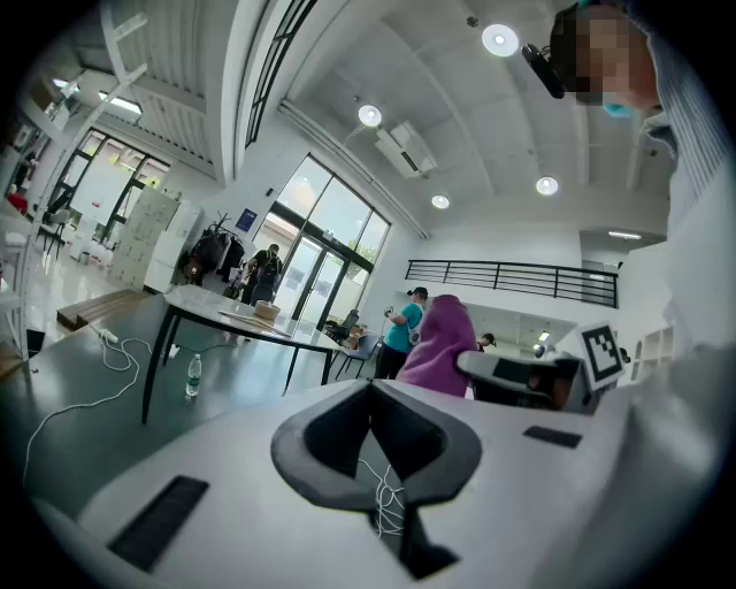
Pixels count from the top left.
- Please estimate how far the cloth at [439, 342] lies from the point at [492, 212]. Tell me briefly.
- approx 21.7 ft
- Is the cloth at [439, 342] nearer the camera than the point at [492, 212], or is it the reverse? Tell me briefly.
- The cloth at [439, 342] is the nearer one.
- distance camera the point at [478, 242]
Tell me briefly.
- 15.7 ft, roughly.
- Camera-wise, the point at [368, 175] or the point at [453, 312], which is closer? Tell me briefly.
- The point at [453, 312].
